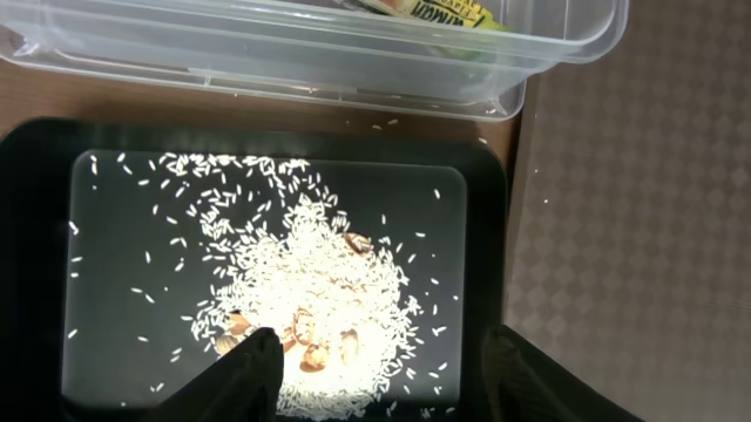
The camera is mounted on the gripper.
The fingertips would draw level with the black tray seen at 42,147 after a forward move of 13 centimeters.
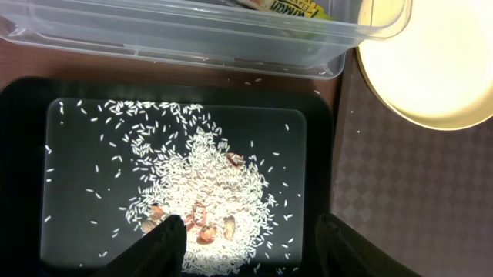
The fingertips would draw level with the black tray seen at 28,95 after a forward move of 13 centimeters.
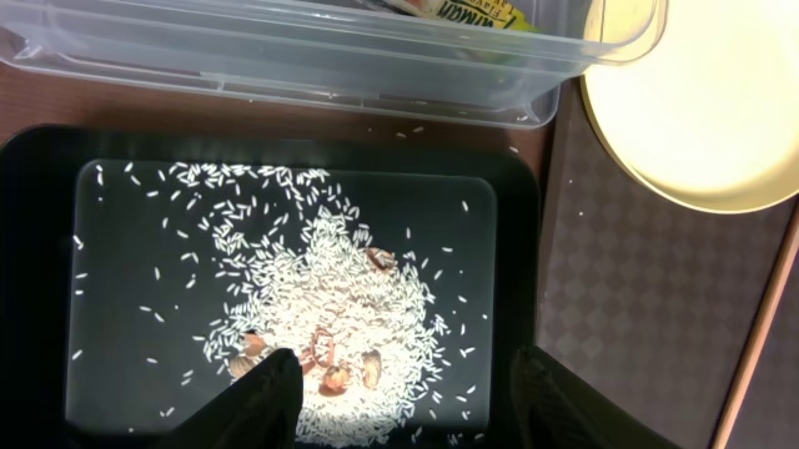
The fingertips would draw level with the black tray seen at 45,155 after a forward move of 13 centimeters.
